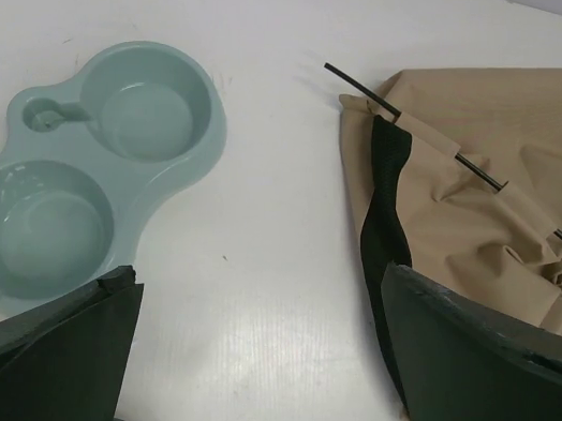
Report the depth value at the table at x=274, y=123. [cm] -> 49 cm
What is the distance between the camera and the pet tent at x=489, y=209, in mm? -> 466 mm
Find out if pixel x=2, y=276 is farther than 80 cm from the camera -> nope
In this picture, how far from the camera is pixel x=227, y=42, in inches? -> 20 in
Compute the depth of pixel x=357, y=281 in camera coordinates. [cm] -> 46 cm
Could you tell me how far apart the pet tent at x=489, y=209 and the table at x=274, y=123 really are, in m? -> 0.26 m
